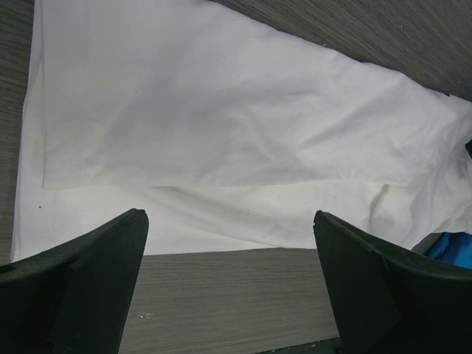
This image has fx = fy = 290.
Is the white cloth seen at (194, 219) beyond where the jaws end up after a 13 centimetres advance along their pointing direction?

No

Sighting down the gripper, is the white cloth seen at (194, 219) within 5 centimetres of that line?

No

